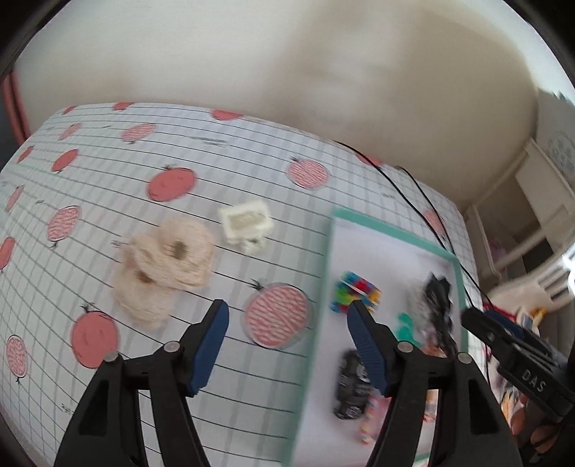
Check: the point at <411, 121> nearer than 18 centimetres to camera? Answer yes or no.
=> no
dist the tablecloth at <216, 172> to the point at <469, 227>? Use cm. Number only.
=> 54.1
How much distance separates the camera from the tablecloth at <216, 172>? Use cm. Number only.
=> 28.0
The point at <151, 153> — depth? Use cm. Number only.
=> 27.7
what depth is the point at <324, 241> at
Use cm. Number only.
=> 25.7
